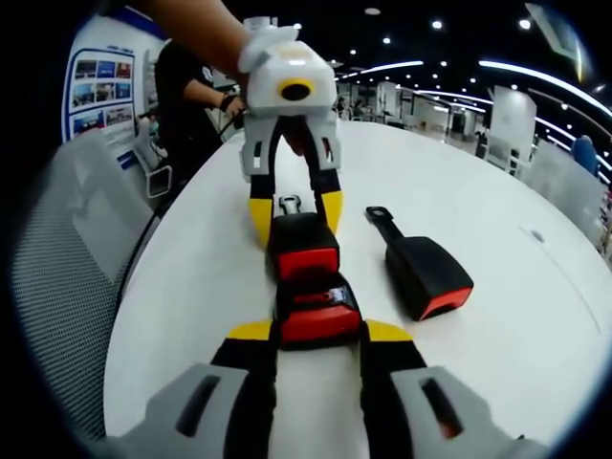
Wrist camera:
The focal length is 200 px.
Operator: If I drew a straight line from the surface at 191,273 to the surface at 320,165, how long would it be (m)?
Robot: About 0.158 m
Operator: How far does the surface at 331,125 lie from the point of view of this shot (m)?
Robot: About 0.177 m
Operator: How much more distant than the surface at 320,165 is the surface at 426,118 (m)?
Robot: About 4.443 m
